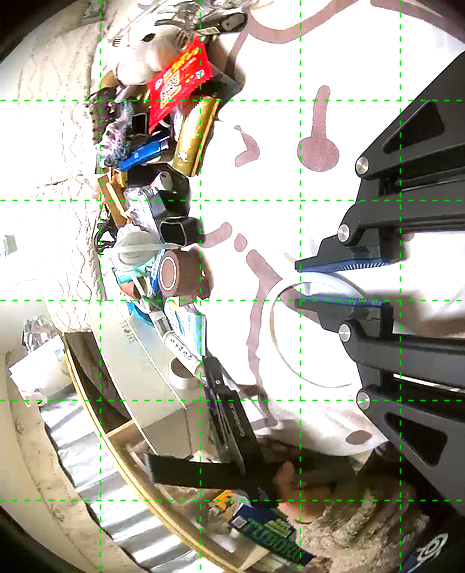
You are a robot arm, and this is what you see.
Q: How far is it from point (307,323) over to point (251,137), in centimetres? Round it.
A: 11 centimetres
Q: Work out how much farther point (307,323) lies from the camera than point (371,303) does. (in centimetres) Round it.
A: 5 centimetres
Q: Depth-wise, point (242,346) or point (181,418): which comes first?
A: point (242,346)
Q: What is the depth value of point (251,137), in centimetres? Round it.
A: 10 centimetres
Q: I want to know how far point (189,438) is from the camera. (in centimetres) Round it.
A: 32 centimetres
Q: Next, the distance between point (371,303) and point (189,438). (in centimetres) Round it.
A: 39 centimetres
